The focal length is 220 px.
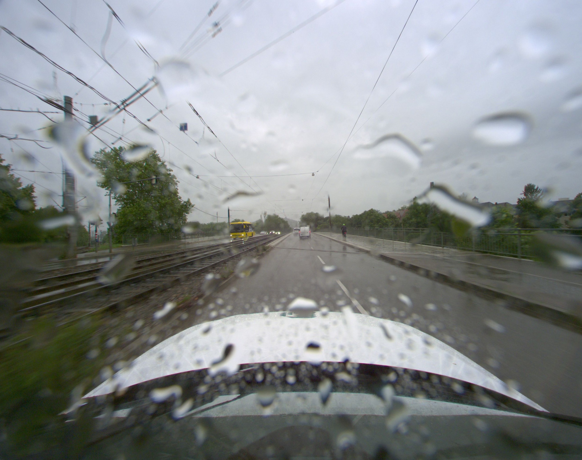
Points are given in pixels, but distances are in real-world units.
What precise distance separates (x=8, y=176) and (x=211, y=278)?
38434 mm

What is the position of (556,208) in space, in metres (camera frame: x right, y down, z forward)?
(74.46, -5.71, 61.95)

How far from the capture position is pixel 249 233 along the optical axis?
4399 centimetres

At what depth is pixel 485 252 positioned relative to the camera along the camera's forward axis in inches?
446

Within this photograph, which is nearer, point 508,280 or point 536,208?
point 508,280

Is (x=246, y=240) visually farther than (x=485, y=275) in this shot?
Yes

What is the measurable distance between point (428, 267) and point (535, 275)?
8.47 feet

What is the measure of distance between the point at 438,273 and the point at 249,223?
4015cm

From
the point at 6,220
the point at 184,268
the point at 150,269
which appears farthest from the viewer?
the point at 6,220

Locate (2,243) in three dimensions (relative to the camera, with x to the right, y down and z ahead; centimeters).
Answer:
(-3942, 195, 2936)

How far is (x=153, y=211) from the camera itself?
92.9 feet

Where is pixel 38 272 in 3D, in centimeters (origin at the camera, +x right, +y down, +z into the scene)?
(-929, 158, 790)

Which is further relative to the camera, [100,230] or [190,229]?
[190,229]

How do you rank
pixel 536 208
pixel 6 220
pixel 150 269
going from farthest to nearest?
pixel 536 208 → pixel 6 220 → pixel 150 269

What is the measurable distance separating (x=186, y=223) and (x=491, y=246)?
126ft

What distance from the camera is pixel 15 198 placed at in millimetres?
26469

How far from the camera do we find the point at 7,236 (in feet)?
97.3

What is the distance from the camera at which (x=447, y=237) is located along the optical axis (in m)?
13.1

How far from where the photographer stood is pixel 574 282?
17.4ft

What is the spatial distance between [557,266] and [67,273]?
1788 cm

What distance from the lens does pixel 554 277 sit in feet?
19.2

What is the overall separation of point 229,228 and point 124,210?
15935mm

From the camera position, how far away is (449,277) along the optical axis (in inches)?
248
